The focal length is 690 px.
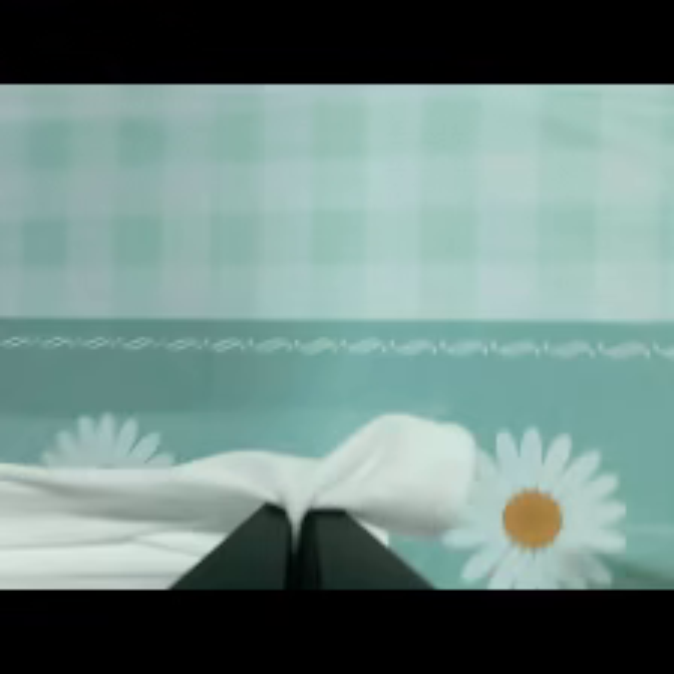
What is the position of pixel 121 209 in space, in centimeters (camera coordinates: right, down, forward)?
(-13.1, -12.8, 53.2)

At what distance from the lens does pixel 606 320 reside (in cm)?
47.0

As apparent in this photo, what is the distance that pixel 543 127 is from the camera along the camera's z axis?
0.483 metres

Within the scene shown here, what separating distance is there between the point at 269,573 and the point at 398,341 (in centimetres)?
36.8

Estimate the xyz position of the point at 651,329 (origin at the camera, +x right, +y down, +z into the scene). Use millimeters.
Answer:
(242, -31, 466)

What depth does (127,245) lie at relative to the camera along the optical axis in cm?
52.9

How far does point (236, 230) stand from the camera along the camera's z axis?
0.517 m

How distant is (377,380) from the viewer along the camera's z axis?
0.493 meters

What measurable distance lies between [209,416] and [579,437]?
26.0 cm

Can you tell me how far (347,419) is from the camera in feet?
1.625

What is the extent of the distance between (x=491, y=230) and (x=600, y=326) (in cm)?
9.9

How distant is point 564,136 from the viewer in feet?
1.577

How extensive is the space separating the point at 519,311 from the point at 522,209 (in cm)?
7.2

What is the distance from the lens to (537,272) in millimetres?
478

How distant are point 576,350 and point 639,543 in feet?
0.442

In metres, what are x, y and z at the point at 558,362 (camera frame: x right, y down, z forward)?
(0.182, -0.009, 0.473)

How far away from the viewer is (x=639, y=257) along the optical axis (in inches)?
18.44

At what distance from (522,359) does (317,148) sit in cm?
21.3
